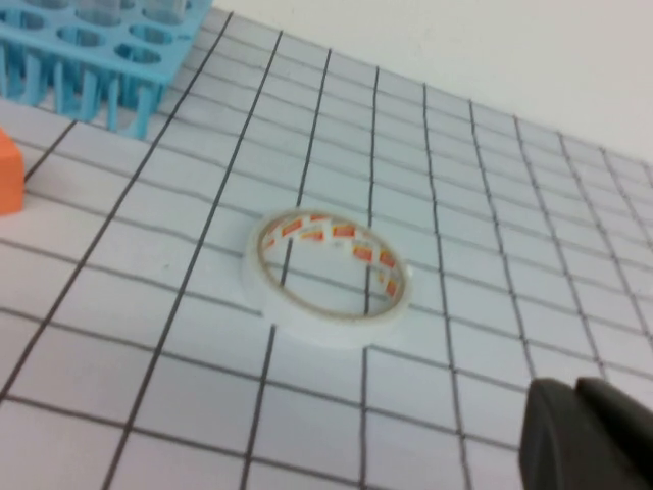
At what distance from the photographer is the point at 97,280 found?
273 millimetres

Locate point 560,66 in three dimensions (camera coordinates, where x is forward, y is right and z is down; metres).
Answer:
(0.536, 0.209, -0.160)

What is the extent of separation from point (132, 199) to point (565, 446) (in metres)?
0.272

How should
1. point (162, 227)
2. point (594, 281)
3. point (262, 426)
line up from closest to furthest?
point (262, 426) → point (162, 227) → point (594, 281)

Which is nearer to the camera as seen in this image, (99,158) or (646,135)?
(99,158)

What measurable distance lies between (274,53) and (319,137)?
0.374ft

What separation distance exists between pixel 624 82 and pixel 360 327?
1.311ft

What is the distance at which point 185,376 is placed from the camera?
0.823ft

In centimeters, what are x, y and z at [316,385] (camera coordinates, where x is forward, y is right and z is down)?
(26.9, -0.1, 5.8)

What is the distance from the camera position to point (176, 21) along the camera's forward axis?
1.274 feet

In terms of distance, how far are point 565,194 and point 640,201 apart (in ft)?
0.274

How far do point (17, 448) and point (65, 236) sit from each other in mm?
108

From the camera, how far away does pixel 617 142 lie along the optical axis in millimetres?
576

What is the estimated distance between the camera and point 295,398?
0.260m

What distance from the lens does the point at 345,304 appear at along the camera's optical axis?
313 millimetres

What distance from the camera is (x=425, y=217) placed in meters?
0.396

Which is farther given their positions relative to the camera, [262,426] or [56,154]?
[56,154]

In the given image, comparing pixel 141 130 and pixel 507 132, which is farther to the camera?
pixel 507 132

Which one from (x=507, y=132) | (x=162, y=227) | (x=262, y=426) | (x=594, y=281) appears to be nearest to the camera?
(x=262, y=426)

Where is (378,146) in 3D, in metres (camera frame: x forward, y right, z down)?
(0.445, 0.043, -0.076)

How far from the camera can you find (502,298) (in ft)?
1.180

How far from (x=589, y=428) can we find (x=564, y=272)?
0.334m

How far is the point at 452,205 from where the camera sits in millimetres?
419
